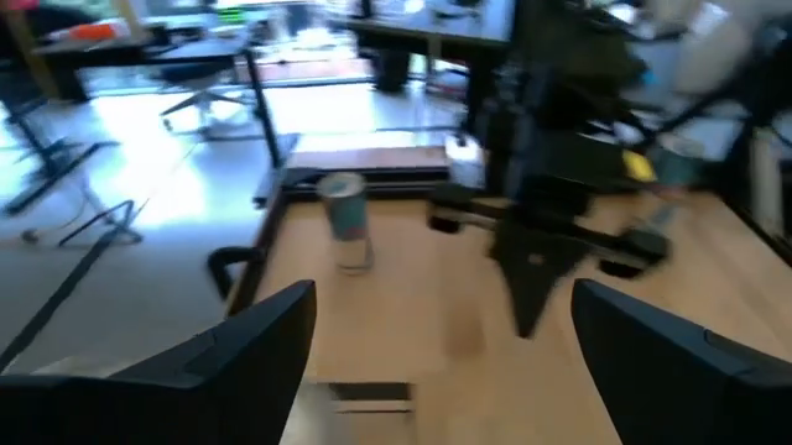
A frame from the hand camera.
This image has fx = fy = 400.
<question>What distance is the can at x=342, y=186 from the robot's fingertips? Reply in plain English.</question>
<answer>Around 38.4 centimeters, I'd say.</answer>
